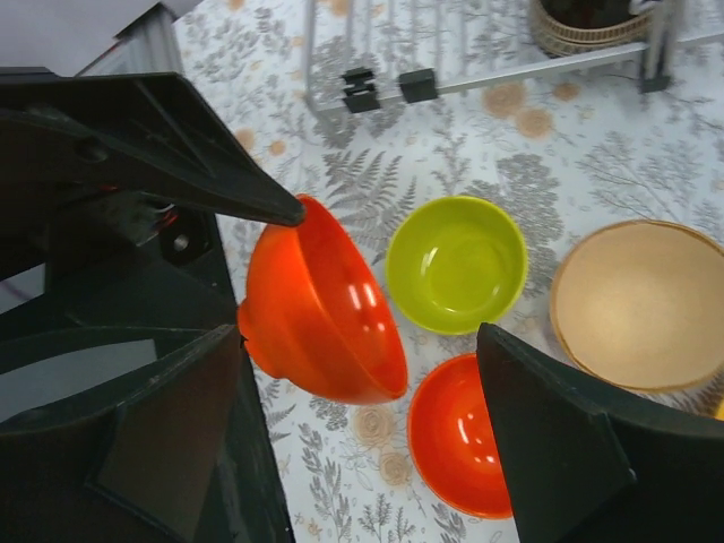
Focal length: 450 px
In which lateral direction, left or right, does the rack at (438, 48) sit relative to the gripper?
Right

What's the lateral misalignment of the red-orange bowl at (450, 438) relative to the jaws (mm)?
Right by 71 mm

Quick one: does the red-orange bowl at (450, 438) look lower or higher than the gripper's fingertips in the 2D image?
Lower

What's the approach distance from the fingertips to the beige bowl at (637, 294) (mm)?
Approximately 123 mm

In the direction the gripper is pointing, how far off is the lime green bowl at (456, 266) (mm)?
Approximately 178 mm

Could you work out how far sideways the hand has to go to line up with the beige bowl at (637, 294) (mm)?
Right by 208 mm

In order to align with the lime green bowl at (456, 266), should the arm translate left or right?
Right

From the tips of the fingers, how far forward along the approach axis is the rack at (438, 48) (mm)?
Approximately 393 mm

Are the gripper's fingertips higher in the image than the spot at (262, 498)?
Yes

